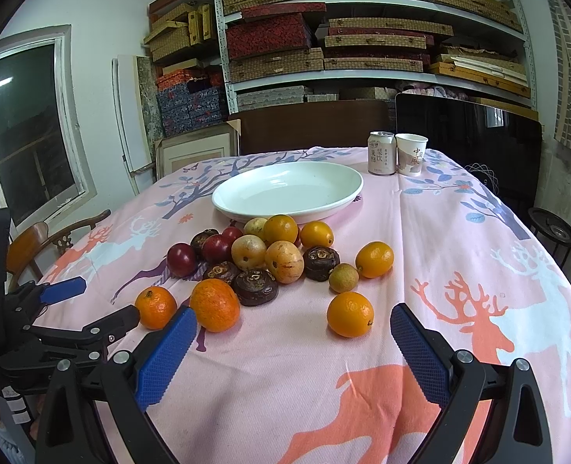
Q: I want to know how far the point at x=410, y=82 is from the camera. Roughly is fine.
A: Along the camera's viewing axis, the point at x=410, y=82 is 1.01 meters out.
Q: Which of the two, the point at x=413, y=190 or the point at x=171, y=277, is further from the camera?
A: Measured from the camera, the farther of the point at x=413, y=190 and the point at x=171, y=277 is the point at x=413, y=190.
Q: How far does the camera sit from the point at x=262, y=190? Roughly is fine.
A: The distance from the camera to the point at x=262, y=190 is 0.46 meters.
Q: The point at x=305, y=304 or the point at x=257, y=108, which one's closer?
A: Between the point at x=257, y=108 and the point at x=305, y=304, the one closer to the camera is the point at x=305, y=304.
Q: Estimate the camera's range to the point at x=465, y=295. Roughly is fine.
A: The point at x=465, y=295 appears at a camera distance of 0.18 meters.
